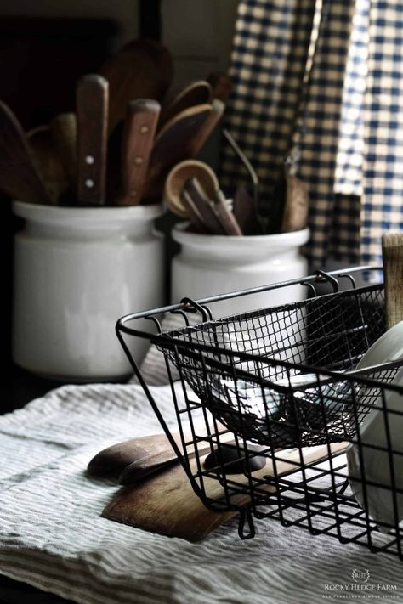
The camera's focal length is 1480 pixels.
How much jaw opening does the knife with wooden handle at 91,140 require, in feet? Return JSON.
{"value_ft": 0.1}
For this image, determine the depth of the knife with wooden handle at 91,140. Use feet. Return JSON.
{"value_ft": 4.8}
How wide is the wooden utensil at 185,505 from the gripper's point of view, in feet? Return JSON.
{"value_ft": 0.2}
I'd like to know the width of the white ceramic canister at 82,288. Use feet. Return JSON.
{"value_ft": 0.5}
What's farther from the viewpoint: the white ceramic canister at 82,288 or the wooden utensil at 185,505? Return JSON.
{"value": "white ceramic canister"}
